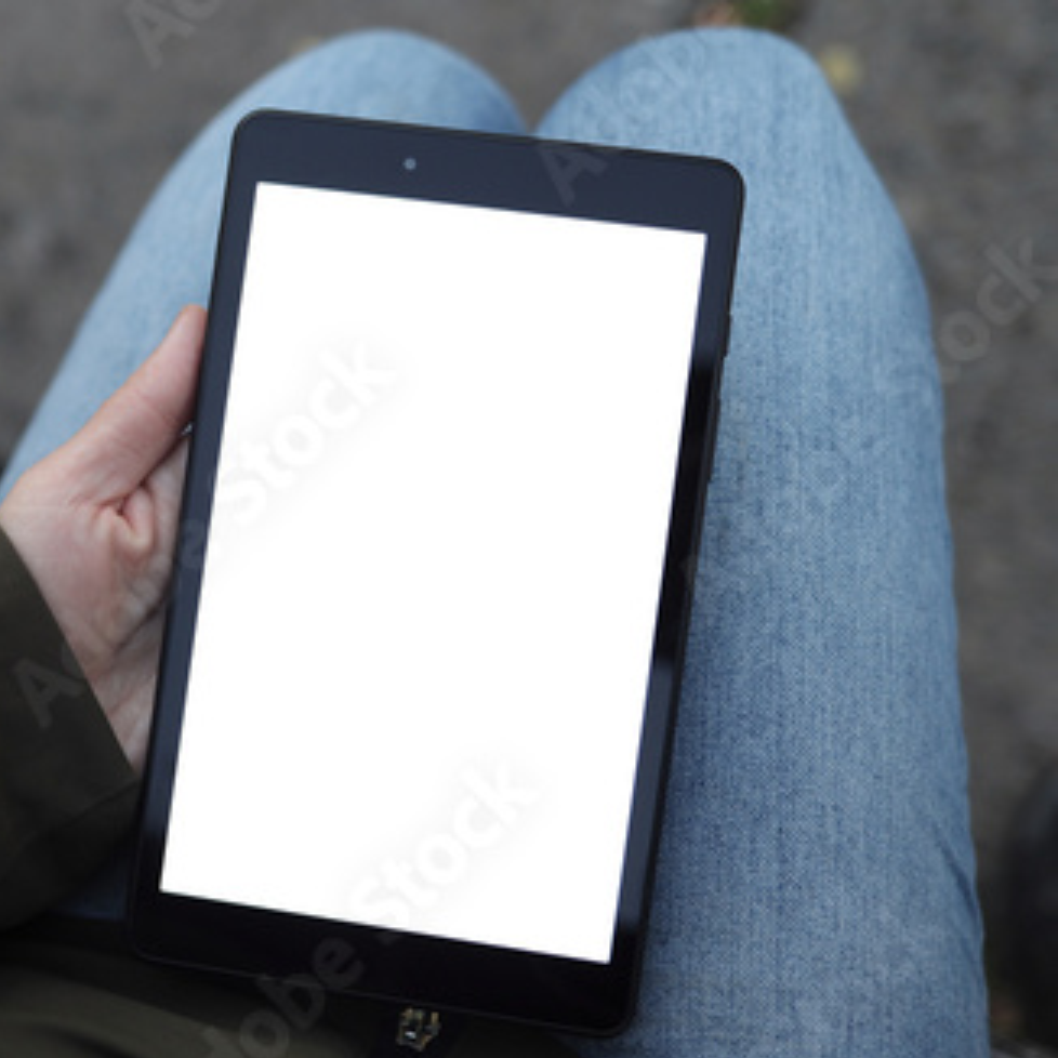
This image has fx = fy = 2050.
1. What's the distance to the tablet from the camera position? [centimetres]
Looking through the camera, the tablet is about 48.6 cm away.
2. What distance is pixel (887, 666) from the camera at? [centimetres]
Relative to the camera, pixel (887, 666) sits at a depth of 50.1 cm.
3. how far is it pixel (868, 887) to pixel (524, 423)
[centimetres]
Straight-line distance, pixel (868, 887) to pixel (524, 423): 13.7 cm.
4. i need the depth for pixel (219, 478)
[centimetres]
The distance from the camera to pixel (219, 478) comes out to 49.1 cm.
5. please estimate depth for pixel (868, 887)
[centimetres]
Pixel (868, 887) lies at roughly 48.6 cm from the camera.
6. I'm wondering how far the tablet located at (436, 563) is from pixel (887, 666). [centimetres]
A string stretched from pixel (887, 666) to the tablet located at (436, 563) would measure 11.5 cm.
